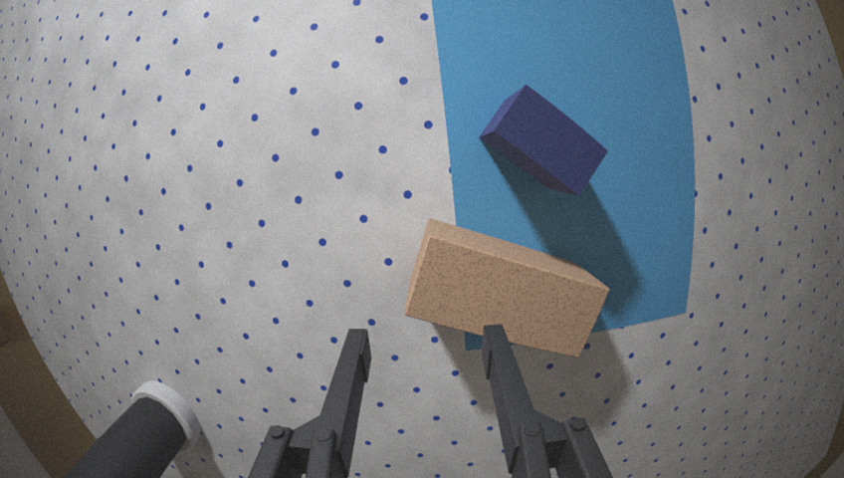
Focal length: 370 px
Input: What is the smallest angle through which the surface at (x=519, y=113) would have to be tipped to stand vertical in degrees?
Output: 90
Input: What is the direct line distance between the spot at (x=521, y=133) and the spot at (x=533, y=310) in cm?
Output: 10.4
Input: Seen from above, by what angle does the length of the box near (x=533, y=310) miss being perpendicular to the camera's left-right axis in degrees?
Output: 78
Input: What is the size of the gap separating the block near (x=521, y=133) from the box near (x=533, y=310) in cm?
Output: 4.7
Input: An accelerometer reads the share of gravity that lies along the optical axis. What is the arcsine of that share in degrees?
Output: 78
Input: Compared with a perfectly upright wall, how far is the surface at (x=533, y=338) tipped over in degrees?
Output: 90
